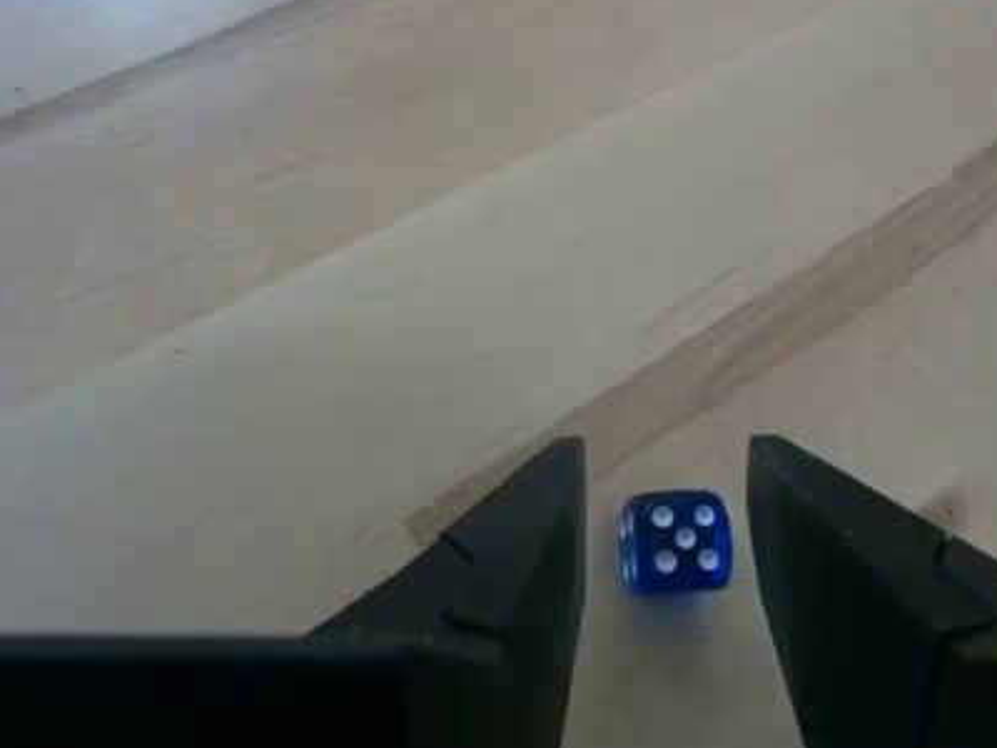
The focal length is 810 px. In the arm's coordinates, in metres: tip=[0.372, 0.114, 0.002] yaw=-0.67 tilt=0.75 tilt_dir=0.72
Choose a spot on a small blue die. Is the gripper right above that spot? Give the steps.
Small blue die: pixel (674, 529)
Where the gripper would land: (654, 483)
Gap right in the picture ≈ 0.002 m
Gap up in the picture ≈ -0.007 m
Picture right, in the arm's axes = (cos(yaw), sin(yaw)) = (cos(-0.67), sin(-0.67)) = (0.784, -0.621)
Picture up, in the arm's axes = (-sin(yaw), cos(yaw)) = (0.621, 0.784)
Move = gap right × picture right + gap up × picture up = 0.002 × (0.784, -0.621) + (-0.007) × (0.621, 0.784) = (-0.003, -0.007) m
Target = tip + move = (0.372, 0.114) + (-0.003, -0.007) = (0.369, 0.107) m
Length of the move = √((-0.003)² + (-0.007)²) = 0.008 m
Lined up (within 0.02 m)? 0.008 < 0.02, so yes
